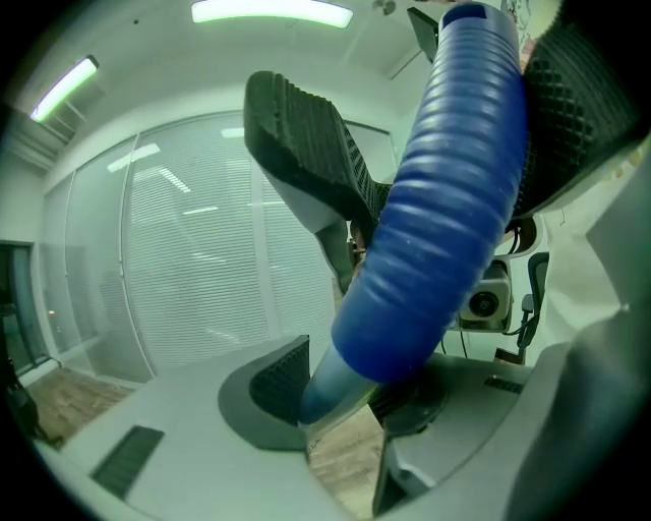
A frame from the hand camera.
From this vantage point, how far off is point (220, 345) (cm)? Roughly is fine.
93 cm.
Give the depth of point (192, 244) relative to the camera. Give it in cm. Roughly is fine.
88 cm.
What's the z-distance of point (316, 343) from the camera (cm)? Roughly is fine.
117 cm.
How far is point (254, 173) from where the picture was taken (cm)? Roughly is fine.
99 cm.
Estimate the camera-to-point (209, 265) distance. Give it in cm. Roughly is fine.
92 cm.
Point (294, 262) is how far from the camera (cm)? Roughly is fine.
111 cm.
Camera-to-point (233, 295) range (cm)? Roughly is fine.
98 cm.
